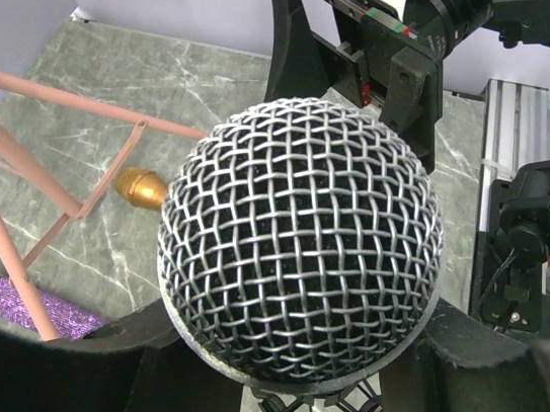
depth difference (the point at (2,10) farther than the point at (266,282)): 0.60 m
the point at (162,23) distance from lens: 0.77 m
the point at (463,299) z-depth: 0.50 m
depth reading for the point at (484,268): 0.51 m
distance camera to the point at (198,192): 0.08 m
